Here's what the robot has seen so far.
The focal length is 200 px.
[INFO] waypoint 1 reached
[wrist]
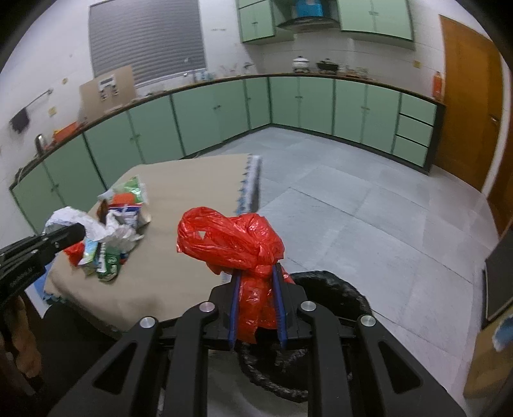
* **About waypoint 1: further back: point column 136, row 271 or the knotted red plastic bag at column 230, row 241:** point column 136, row 271
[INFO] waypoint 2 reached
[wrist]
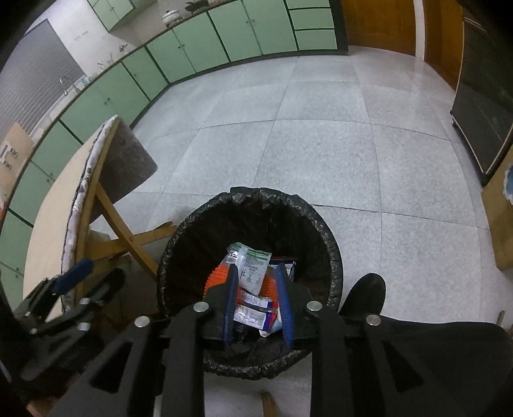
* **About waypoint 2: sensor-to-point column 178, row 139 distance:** 114.4 centimeters
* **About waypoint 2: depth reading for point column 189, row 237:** 39.5 centimeters
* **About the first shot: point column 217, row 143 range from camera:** 205.9 centimeters
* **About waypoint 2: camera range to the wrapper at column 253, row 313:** 38.6 centimeters
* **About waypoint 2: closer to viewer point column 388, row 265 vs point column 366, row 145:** point column 388, row 265
